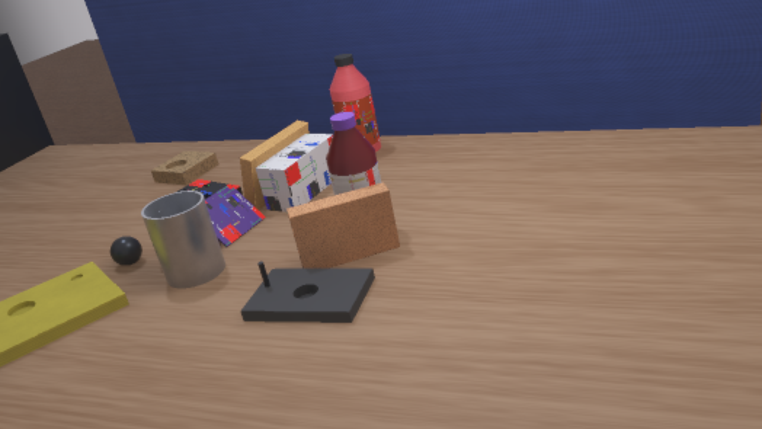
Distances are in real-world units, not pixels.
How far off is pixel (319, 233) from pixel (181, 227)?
16 cm
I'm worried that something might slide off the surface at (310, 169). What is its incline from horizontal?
90 deg
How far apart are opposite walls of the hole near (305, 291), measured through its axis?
3 cm
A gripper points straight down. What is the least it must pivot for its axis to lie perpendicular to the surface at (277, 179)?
90 deg
